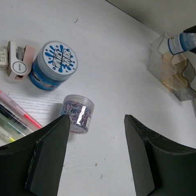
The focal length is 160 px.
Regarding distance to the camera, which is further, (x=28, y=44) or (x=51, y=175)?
(x=28, y=44)

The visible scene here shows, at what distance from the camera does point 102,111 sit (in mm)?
370

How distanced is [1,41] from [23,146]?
268 millimetres

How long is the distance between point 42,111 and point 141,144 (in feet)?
0.772

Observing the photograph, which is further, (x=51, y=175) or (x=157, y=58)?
(x=157, y=58)

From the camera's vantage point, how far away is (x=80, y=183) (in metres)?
0.288

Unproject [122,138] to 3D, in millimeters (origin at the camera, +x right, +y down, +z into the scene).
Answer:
(59, 98, 384)

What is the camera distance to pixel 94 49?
0.420 meters

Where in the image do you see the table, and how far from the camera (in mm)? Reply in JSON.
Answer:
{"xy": [114, 49], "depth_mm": 471}

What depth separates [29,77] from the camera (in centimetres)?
28.9

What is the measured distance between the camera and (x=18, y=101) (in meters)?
0.267

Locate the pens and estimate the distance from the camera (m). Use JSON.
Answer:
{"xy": [11, 104], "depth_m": 0.252}

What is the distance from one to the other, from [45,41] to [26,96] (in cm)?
12.9

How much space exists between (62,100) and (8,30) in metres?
0.159

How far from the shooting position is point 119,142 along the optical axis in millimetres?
374

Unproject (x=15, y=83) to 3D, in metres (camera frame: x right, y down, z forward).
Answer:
(-0.139, -0.025, 0.272)

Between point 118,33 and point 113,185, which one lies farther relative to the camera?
point 118,33

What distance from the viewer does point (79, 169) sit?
0.295 metres

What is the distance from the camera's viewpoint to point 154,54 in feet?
1.894
